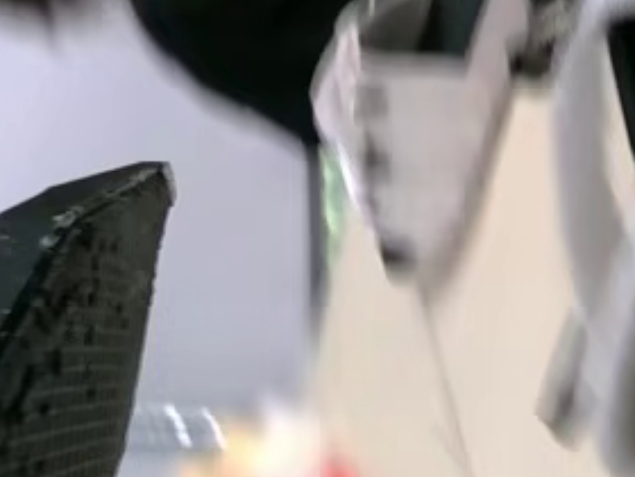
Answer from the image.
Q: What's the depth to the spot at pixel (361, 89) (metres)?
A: Approx. 0.427 metres
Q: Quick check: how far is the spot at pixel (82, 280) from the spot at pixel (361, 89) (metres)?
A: Approx. 0.358 metres
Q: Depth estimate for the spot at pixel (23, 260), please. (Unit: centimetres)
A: Approx. 7.4 centimetres
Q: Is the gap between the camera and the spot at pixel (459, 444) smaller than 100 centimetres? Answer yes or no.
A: Yes
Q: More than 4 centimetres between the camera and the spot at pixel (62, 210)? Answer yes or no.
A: Yes
